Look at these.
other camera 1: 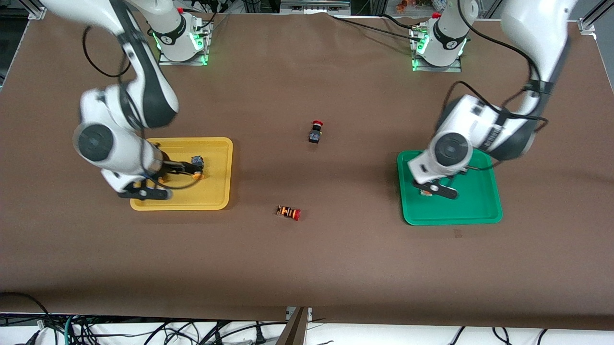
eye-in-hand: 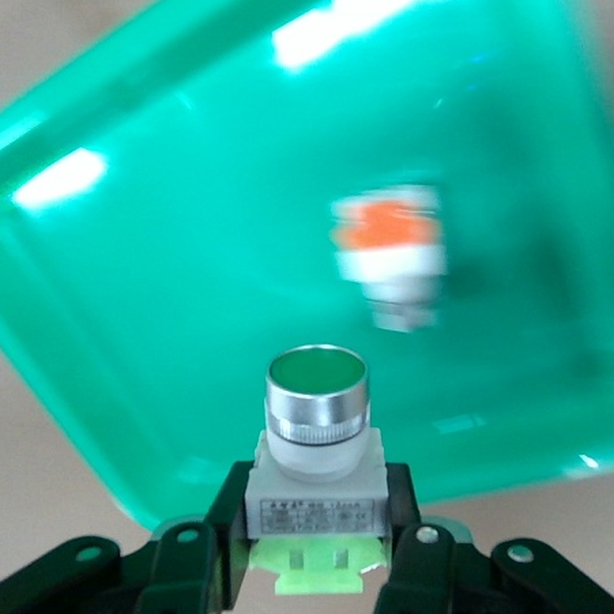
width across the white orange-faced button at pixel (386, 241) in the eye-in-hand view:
5.2 centimeters
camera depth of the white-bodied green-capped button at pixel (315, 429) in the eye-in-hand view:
12.8 centimeters
